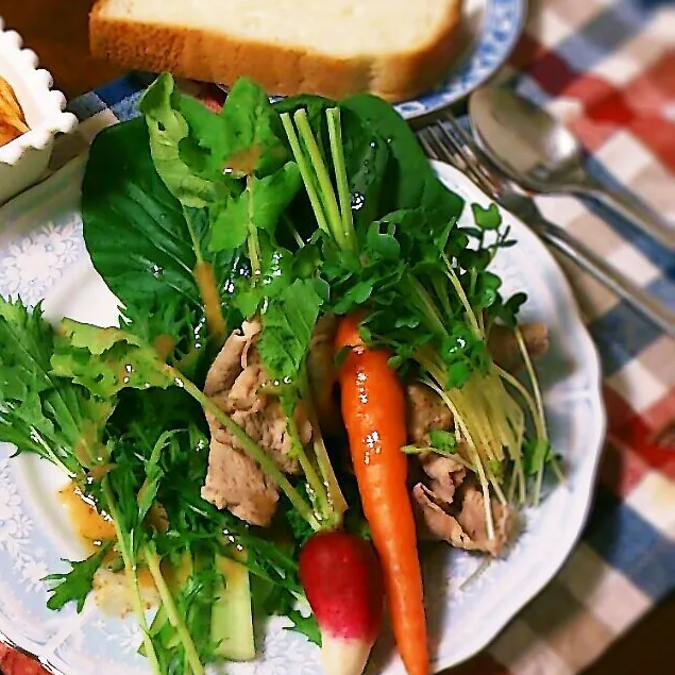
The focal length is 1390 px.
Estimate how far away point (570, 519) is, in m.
0.486
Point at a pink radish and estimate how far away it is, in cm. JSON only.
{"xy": [342, 601], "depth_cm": 44.2}
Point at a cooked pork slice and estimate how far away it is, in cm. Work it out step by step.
Location: (259, 426)
Endpoints: (242, 324), (251, 522)
Size in the image = √((251 - 242)² + (522 - 324)²) = 198 px
Real size ≈ 6.6 cm
Depth = focal length · real size / size in the image = 1390 · 6.6 / 198 = 46.3 cm
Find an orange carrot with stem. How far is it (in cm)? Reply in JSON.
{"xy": [386, 490], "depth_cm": 46.5}
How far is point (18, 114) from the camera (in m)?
0.535
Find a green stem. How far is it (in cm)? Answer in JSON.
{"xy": [139, 608], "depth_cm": 45.2}
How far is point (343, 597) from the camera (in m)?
0.442
